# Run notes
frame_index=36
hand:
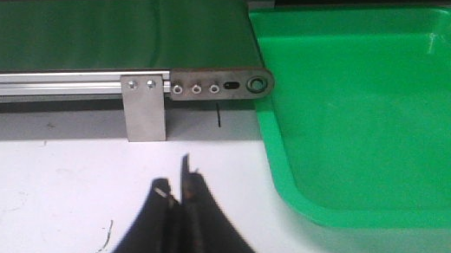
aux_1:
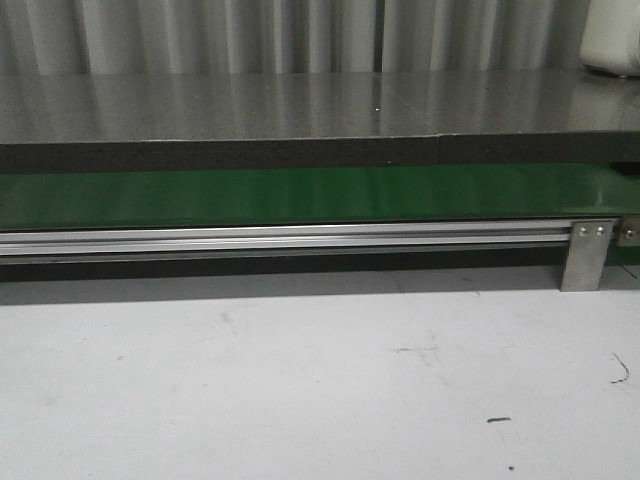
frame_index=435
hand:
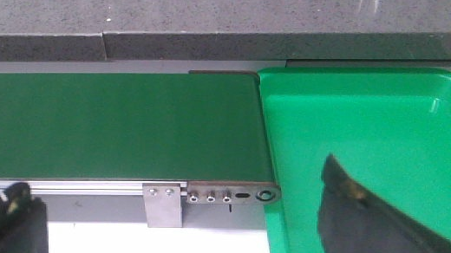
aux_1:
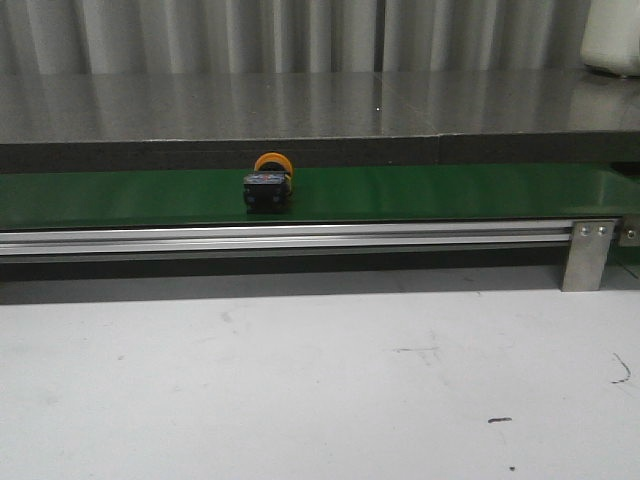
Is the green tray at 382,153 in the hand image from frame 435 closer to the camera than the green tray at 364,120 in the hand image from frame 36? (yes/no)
No
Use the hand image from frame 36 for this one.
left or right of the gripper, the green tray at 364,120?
Right
